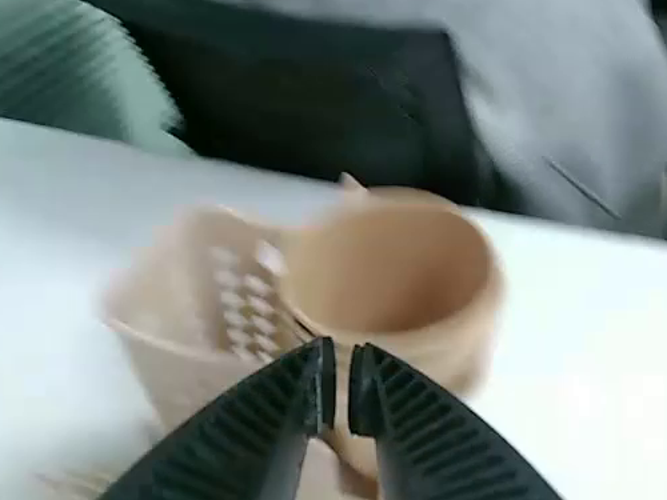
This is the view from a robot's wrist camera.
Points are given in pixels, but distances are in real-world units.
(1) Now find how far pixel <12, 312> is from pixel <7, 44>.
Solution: Approx. 61.9cm
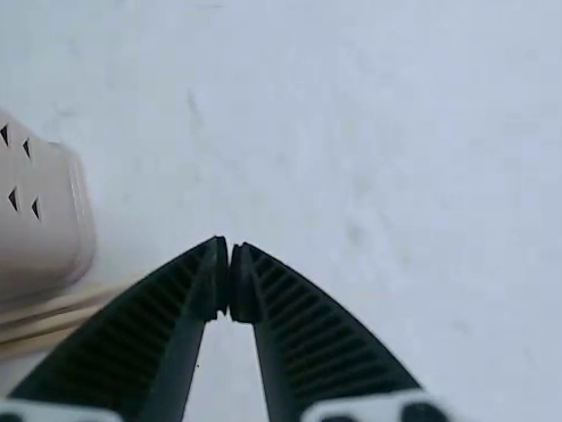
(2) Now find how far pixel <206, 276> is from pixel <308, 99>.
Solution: Approx. 16.4cm
